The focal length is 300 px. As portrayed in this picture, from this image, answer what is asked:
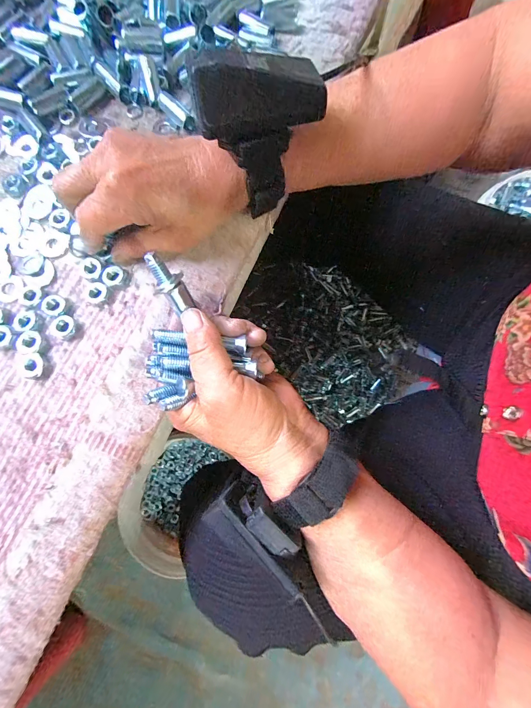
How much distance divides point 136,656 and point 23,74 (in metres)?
0.877

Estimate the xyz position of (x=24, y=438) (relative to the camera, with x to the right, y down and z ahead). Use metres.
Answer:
(-0.159, 0.056, 0.197)

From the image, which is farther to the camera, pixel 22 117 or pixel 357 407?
pixel 357 407

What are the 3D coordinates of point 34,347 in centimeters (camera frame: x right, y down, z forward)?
(-16.0, -0.4, 20.6)

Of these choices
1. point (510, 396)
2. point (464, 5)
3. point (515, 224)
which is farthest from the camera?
point (464, 5)

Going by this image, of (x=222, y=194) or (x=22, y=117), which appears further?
(x=22, y=117)

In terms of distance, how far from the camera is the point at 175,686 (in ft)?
1.854

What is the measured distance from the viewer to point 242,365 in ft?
0.611

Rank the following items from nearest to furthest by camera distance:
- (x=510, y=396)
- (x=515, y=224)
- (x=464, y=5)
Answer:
(x=510, y=396) → (x=515, y=224) → (x=464, y=5)

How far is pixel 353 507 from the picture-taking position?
0.576ft

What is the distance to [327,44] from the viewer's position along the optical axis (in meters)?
0.274

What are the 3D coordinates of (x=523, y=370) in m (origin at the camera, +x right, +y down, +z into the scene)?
(0.205, 0.013, 0.236)

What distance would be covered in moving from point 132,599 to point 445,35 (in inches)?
35.52

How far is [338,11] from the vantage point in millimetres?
280

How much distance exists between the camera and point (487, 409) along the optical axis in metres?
0.253

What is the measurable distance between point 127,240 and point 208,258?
0.057m

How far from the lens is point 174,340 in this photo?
0.600ft

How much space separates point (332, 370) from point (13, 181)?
0.531m

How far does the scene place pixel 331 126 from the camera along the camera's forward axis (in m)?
0.193

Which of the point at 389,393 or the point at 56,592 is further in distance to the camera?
the point at 389,393

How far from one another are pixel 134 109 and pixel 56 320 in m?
0.200

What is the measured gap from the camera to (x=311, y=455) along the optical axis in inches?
7.12

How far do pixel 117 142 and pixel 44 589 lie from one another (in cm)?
26.4
